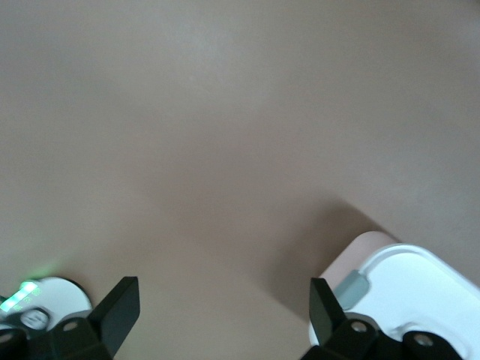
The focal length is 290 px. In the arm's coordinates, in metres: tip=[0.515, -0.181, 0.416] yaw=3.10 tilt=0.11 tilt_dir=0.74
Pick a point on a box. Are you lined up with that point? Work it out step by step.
Box: at (408, 289)
Going straight down, the gripper lands at: (253, 180)
Error right in the picture ≈ 0.239 m
Error up in the picture ≈ -0.146 m
Picture right, in the arm's axes = (cos(yaw), sin(yaw)) = (cos(3.10), sin(3.10)) = (-0.999, 0.042)
Picture up, in the arm's axes = (-sin(yaw), cos(yaw)) = (-0.042, -0.999)
Move = error right × picture right + error up × picture up = 0.239 × (-0.999, 0.042) + (-0.146) × (-0.042, -0.999) = (-0.233, 0.156) m
Target = tip + move = (0.515, -0.181) + (-0.233, 0.156) = (0.282, -0.025) m
Distance to move = √((-0.233)² + 0.156²) = 0.280 m
Lined up (within 0.02 m)? 0.280 ≥ 0.02, so no
